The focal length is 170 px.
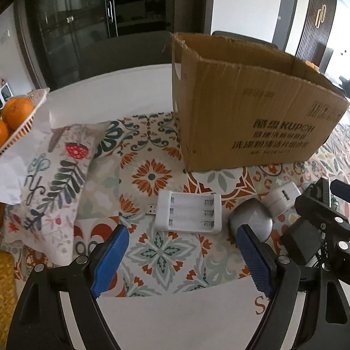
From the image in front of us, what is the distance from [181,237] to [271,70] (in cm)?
19.1

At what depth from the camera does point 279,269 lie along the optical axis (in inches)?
2.31

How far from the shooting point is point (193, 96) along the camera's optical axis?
0.12 metres

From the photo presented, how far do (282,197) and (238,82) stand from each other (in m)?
0.13

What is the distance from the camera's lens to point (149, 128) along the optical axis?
0.28 meters

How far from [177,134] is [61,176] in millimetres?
187

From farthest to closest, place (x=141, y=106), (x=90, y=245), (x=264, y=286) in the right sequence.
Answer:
(x=141, y=106)
(x=90, y=245)
(x=264, y=286)

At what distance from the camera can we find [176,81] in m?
0.20

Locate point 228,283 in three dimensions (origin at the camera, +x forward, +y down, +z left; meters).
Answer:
(0.147, 0.121, -0.059)

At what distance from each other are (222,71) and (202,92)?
24 millimetres

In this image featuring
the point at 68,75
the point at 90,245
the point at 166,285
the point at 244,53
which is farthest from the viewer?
the point at 68,75

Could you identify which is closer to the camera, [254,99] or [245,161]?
[254,99]

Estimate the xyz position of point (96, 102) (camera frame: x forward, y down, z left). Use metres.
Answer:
(0.344, -0.180, 0.192)

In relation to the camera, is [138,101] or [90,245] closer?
[90,245]

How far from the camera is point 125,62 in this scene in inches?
18.41

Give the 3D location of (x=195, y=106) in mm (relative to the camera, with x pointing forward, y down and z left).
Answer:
(132, -59, -17)

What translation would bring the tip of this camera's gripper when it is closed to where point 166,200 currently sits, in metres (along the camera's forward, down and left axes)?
(0.058, -0.012, 0.015)

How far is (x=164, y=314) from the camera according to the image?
0.13 meters

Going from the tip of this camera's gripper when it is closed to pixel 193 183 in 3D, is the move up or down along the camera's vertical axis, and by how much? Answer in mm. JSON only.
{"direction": "up", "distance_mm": 30}

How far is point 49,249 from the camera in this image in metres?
0.13

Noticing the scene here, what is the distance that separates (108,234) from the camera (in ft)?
0.59

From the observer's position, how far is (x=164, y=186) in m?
0.21

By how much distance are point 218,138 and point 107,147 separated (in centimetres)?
18.1

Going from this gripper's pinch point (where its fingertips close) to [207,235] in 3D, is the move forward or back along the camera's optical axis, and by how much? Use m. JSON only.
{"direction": "forward", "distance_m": 0.052}

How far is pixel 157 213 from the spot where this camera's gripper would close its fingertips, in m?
0.06

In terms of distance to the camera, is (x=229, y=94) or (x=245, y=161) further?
(x=245, y=161)

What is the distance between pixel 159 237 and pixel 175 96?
0.19m
